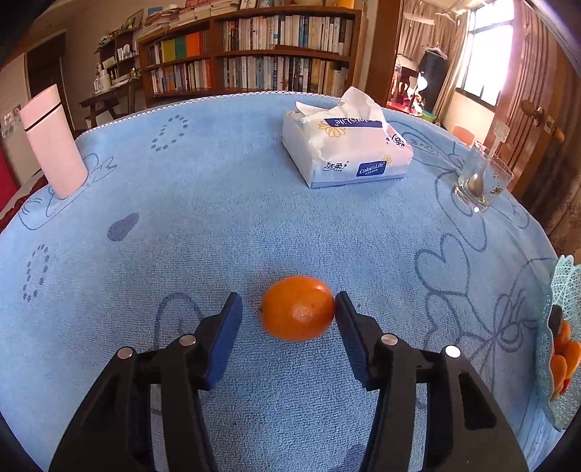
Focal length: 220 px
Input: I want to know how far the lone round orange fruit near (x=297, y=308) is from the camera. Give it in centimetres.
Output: I'd say 10.6 centimetres.
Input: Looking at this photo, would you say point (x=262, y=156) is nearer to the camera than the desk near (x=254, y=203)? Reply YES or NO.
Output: NO
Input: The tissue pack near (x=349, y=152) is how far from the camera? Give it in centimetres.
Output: 18.4 centimetres, roughly.
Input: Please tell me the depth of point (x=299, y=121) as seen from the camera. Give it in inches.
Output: Point (x=299, y=121) sits about 7.7 inches away.
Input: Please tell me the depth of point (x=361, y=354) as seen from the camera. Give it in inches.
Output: Maybe 2.8 inches.
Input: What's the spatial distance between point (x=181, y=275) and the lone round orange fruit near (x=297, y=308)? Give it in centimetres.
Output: Looks like 8.6 centimetres.
